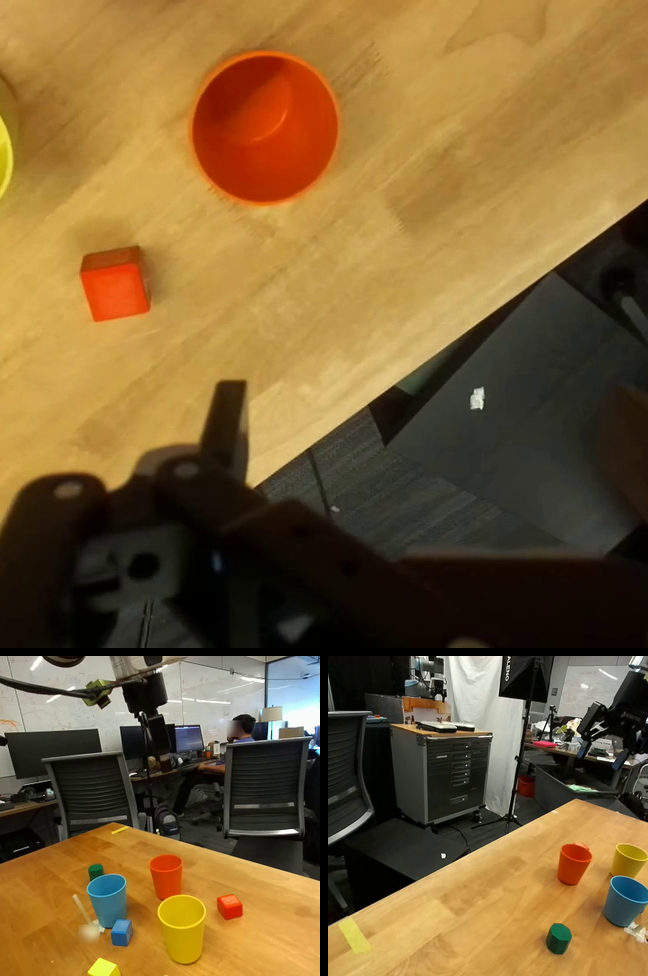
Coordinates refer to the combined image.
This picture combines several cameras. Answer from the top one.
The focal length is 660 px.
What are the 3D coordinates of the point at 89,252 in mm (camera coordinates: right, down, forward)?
(-155, -47, 430)

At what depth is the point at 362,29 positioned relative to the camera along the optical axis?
39.8 cm

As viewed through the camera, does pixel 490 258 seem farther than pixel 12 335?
Yes

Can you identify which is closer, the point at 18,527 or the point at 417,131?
the point at 18,527

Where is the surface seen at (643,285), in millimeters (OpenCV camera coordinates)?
(654, -80, 1385)

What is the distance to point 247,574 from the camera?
0.092 m

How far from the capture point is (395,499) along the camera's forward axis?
1.573 meters

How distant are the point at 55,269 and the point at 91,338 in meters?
0.057

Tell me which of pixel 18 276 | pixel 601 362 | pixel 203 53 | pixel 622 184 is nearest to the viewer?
pixel 203 53

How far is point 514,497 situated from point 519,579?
0.978 m

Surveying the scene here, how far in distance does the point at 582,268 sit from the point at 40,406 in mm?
1135

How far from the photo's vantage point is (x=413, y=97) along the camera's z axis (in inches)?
16.70

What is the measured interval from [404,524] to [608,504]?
0.651 metres

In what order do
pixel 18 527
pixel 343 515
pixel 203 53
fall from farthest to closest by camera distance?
pixel 343 515 → pixel 203 53 → pixel 18 527

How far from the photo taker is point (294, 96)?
0.395 m

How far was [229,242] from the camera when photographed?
1.468ft

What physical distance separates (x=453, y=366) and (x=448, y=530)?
92.6cm

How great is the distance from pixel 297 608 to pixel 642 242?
120.5cm

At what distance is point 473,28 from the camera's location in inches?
16.18

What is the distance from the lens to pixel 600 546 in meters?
1.108

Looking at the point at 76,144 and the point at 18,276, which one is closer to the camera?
the point at 76,144

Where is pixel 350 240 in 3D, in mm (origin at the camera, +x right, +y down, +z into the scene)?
(18, -58, 464)

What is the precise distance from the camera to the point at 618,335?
88.0cm
